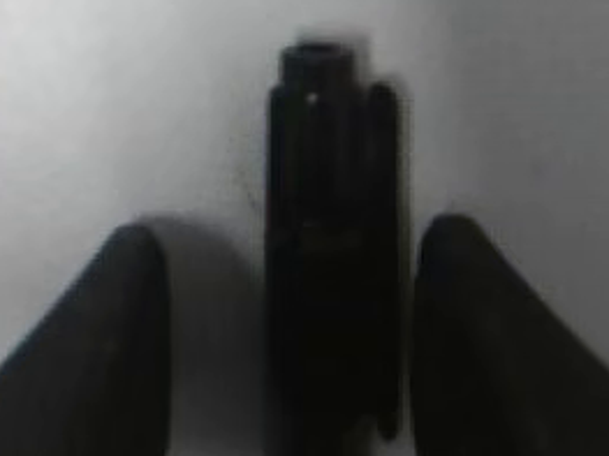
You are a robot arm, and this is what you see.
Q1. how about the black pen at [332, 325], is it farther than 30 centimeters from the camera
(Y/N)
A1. N

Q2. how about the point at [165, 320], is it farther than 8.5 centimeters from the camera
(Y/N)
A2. Y

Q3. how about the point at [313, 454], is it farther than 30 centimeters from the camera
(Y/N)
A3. N

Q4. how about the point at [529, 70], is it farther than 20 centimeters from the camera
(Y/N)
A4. N

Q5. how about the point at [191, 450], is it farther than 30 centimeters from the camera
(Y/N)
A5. N

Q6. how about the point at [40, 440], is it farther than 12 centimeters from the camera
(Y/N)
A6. N

